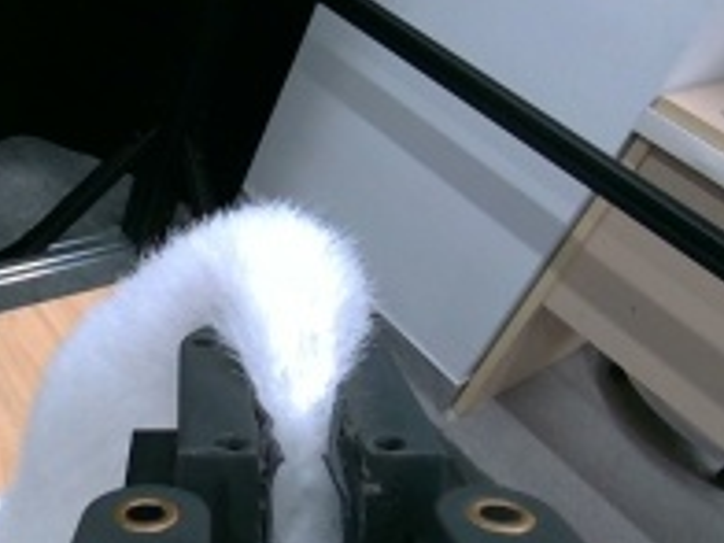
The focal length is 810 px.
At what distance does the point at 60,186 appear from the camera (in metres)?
1.864

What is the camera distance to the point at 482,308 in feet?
5.387

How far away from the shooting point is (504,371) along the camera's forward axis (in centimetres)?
175.4

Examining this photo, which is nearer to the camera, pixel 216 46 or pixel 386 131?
pixel 216 46

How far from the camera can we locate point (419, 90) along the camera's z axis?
162.3 centimetres

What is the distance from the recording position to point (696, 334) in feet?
4.693

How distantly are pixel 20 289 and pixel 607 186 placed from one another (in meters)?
1.106

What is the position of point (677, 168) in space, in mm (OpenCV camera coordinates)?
(477, -156, 1374)

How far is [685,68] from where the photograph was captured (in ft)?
4.473

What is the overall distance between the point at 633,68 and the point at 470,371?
2.104 ft

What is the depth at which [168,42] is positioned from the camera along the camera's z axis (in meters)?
1.763

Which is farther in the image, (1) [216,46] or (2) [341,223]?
(2) [341,223]

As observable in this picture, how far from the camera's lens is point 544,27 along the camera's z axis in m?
1.423

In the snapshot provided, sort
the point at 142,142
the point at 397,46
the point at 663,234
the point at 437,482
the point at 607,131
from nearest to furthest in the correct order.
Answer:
the point at 437,482 → the point at 663,234 → the point at 397,46 → the point at 607,131 → the point at 142,142

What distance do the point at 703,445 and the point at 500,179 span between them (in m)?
0.808

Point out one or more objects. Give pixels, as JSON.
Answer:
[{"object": "white fuzzy hat", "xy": [260, 286]}]

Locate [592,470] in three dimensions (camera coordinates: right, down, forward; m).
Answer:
(0.474, 0.423, 1.775)

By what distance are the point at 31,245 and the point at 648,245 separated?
45.56 inches
